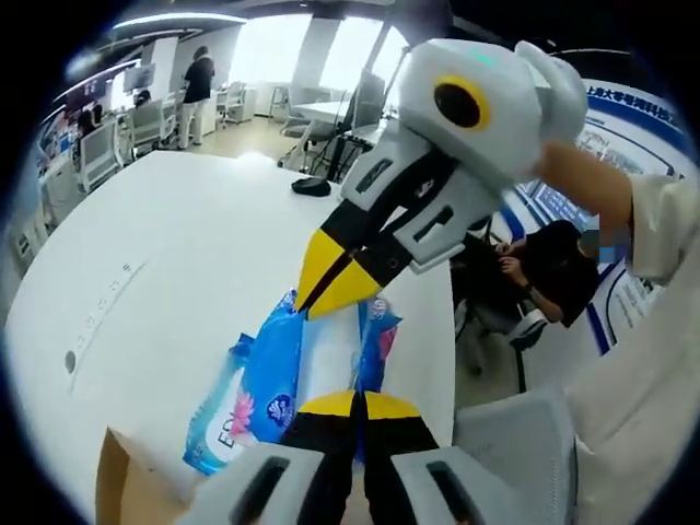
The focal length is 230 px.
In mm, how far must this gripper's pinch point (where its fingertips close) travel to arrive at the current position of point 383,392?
183

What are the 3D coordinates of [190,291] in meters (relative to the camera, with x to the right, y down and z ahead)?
(-0.256, 0.010, 0.280)

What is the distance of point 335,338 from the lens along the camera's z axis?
0.129m

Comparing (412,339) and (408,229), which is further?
(412,339)

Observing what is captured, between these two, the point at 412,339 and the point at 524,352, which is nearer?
the point at 412,339

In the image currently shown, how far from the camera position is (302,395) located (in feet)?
0.386

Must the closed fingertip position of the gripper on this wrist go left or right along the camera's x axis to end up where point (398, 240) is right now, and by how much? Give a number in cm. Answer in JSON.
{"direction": "right", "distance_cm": 2.2}

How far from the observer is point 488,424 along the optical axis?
238 millimetres

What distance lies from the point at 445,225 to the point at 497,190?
0.035 m

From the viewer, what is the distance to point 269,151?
233.4 centimetres

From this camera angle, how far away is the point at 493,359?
4.374 ft

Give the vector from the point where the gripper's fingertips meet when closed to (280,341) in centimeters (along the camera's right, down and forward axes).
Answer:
(-4.3, -1.8, 0.0)

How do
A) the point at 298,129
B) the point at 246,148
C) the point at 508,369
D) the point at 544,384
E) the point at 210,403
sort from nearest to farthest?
the point at 210,403
the point at 544,384
the point at 508,369
the point at 298,129
the point at 246,148

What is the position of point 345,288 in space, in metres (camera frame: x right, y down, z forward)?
(-0.008, 0.002, 0.118)

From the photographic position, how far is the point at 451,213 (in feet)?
0.363

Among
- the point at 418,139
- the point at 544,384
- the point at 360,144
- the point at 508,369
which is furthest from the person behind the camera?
the point at 508,369

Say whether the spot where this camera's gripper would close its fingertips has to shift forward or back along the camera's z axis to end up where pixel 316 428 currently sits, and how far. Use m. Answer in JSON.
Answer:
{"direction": "back", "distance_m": 0.055}

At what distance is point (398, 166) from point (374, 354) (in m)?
0.106

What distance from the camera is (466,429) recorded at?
0.850ft

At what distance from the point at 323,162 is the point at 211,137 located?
2.107m

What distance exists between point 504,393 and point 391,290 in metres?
1.387

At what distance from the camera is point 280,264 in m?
0.365

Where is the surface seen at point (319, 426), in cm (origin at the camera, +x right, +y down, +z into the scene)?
(-1.5, 5.0, 7.1)

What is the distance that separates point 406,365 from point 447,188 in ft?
0.874

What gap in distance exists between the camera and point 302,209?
1.565 feet

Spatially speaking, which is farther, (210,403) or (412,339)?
(412,339)

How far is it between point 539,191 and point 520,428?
2352 millimetres
